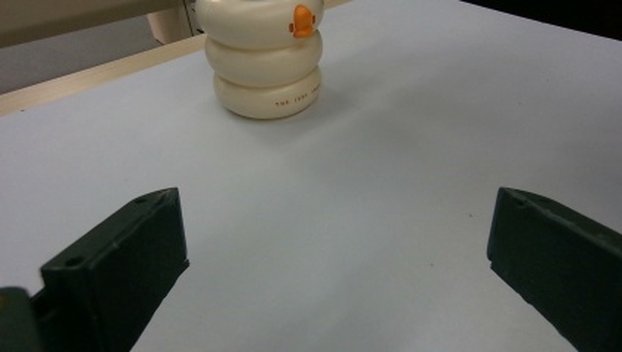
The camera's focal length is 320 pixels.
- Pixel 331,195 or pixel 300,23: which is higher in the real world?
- Pixel 300,23.
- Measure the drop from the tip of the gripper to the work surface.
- 9.2cm.
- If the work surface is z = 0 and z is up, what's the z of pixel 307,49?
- 6.2cm.
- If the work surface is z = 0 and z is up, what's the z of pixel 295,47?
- 6.7cm.
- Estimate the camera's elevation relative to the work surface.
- 17.9cm.
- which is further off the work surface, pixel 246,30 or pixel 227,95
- Pixel 246,30.
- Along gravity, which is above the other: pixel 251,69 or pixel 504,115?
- Pixel 251,69.
